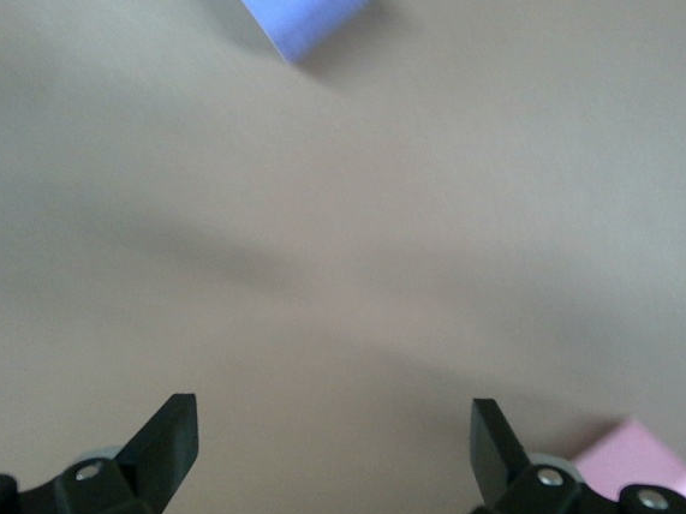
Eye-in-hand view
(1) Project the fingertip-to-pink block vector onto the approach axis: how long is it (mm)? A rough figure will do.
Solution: 138
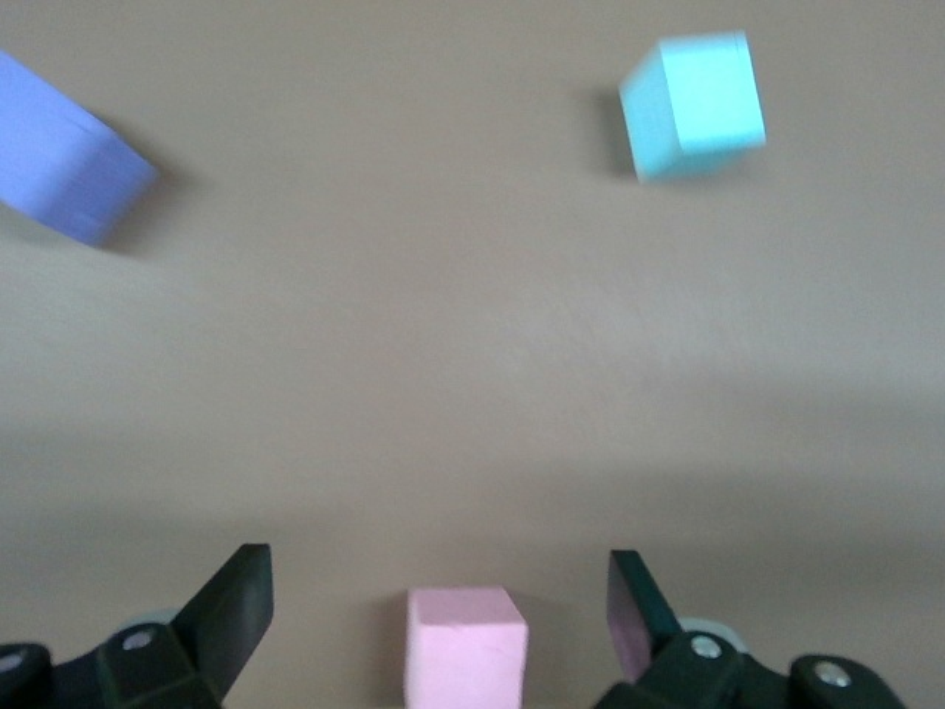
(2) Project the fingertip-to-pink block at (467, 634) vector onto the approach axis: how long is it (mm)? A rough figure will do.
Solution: 130
